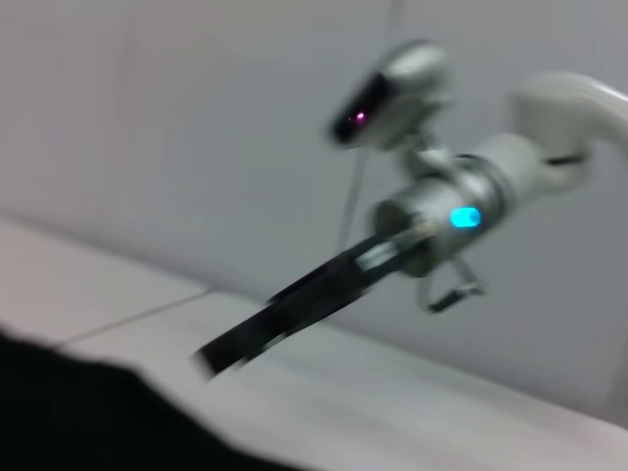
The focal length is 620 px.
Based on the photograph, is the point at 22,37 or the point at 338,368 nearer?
the point at 338,368

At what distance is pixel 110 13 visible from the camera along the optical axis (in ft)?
2.890

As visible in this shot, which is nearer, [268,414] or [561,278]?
[268,414]

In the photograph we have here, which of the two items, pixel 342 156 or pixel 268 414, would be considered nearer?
pixel 268 414

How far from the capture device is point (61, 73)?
915 mm

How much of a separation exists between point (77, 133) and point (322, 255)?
0.412 meters

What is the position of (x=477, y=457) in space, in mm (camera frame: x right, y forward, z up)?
(147, 561, -200)

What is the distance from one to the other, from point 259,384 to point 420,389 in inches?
7.84

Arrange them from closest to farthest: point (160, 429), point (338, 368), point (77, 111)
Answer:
point (160, 429), point (338, 368), point (77, 111)

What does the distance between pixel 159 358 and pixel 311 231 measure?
309 millimetres

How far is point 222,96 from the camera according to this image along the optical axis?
85.2 cm

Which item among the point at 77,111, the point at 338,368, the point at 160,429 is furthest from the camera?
the point at 77,111

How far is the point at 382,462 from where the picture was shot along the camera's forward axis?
508mm

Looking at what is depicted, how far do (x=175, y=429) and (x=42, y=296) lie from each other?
309 millimetres

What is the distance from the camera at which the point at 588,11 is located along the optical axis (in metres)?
0.720

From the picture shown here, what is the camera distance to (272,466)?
17.29 inches

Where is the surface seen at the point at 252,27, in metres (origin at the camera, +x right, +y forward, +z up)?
(-0.082, 0.829, 0.276)

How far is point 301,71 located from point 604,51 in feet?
1.183

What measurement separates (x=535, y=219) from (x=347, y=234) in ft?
0.767

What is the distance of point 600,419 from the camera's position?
74.7 cm

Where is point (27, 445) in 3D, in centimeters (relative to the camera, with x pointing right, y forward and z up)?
(-18.5, 39.9, -13.6)

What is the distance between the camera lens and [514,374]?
782mm

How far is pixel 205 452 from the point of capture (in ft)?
1.428
